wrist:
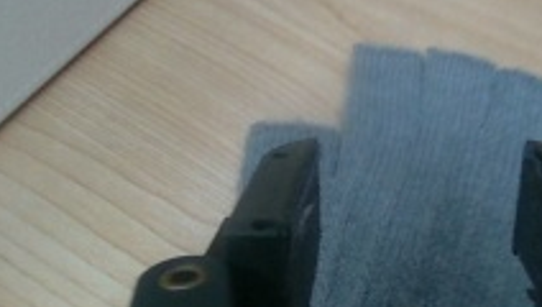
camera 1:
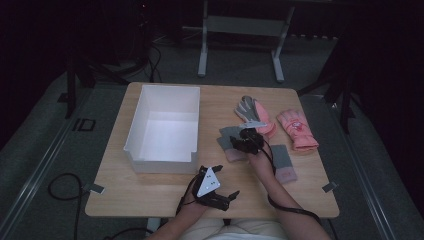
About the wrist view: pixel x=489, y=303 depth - 13.3 cm
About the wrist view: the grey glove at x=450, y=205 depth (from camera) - 15.1 cm
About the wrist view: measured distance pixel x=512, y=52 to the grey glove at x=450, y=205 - 7.4 cm
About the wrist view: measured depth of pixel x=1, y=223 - 17.9 cm
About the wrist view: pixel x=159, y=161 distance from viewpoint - 18.4 cm
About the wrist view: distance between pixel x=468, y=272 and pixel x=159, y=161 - 10.1 cm
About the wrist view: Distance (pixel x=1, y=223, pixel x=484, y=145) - 14.6 cm
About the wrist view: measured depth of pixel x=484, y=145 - 16.1 cm
